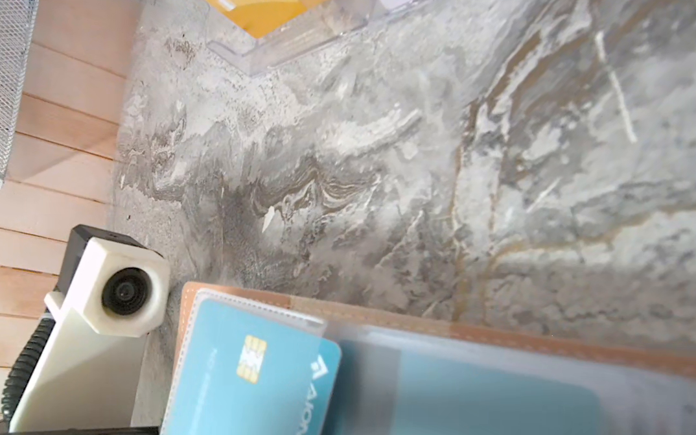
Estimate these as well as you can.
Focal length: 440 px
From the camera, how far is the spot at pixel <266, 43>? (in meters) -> About 0.239 meters
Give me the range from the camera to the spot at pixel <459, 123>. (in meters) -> About 0.138 meters
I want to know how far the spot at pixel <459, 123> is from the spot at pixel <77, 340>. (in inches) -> About 6.0 inches
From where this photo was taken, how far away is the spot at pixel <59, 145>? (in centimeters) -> About 59.7 centimeters
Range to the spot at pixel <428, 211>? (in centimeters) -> About 13.8 centimeters
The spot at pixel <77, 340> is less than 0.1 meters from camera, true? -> Nope
